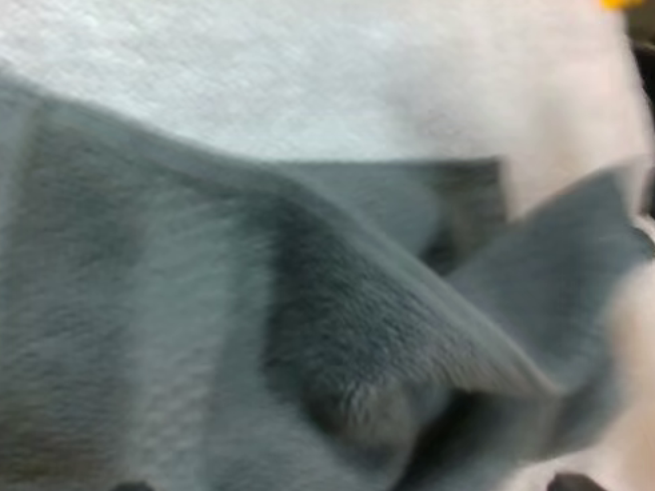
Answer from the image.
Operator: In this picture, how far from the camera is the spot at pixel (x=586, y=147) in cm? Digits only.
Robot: 42.0
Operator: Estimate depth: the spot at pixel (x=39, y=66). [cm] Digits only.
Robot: 17.6
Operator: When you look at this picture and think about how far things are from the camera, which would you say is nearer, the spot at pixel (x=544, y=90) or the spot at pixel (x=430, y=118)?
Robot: spot at pixel (x=430, y=118)
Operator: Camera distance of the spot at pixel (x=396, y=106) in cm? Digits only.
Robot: 28.5
